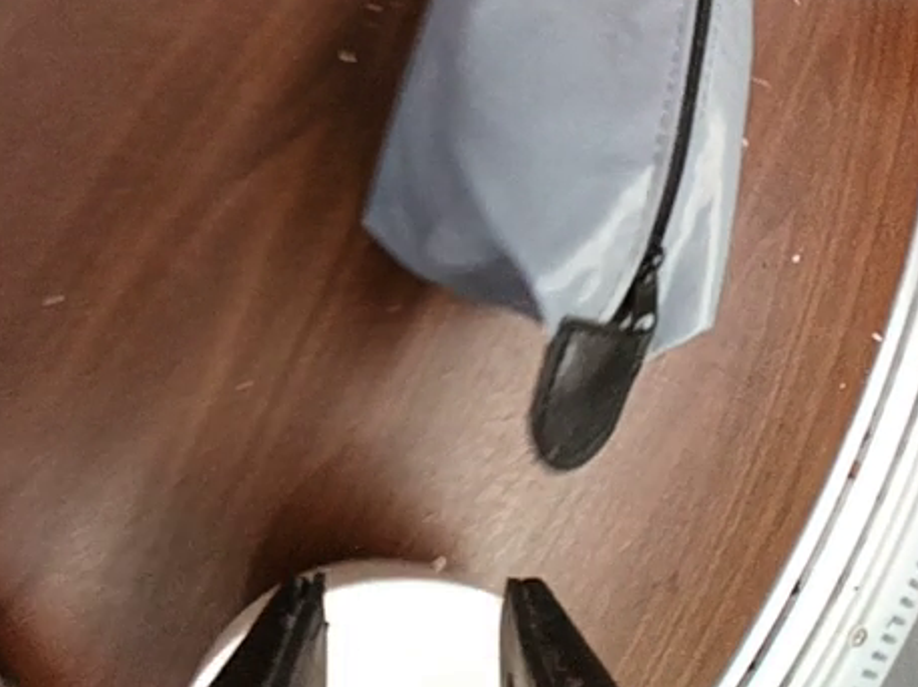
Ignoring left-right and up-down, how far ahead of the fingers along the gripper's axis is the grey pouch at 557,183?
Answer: Around 0.076 m forward.
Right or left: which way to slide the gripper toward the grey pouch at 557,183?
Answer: I'd say right.
